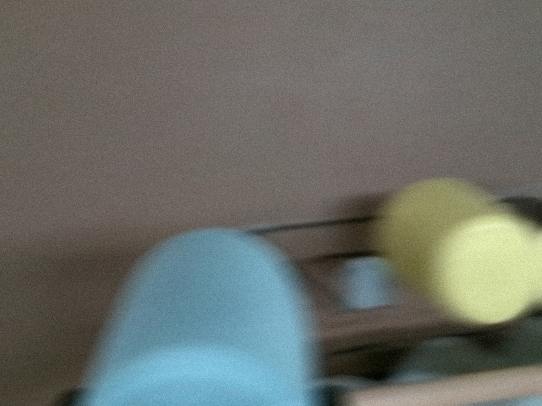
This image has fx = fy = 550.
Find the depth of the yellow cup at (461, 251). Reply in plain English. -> From the viewpoint of this photo, the yellow cup at (461, 251) is 280 mm away.
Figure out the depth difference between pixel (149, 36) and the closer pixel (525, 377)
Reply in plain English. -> Depth-wise, pixel (149, 36) exceeds pixel (525, 377) by 135 mm.
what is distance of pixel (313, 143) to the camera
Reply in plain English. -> The camera's distance to pixel (313, 143) comes out to 422 mm.
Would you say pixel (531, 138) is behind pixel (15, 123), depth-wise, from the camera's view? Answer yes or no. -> Yes
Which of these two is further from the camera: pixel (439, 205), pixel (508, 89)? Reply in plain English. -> Between pixel (439, 205) and pixel (508, 89), the more distant from the lens is pixel (508, 89).
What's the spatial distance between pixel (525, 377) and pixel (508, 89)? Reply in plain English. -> The estimated distance from pixel (508, 89) to pixel (525, 377) is 258 mm.
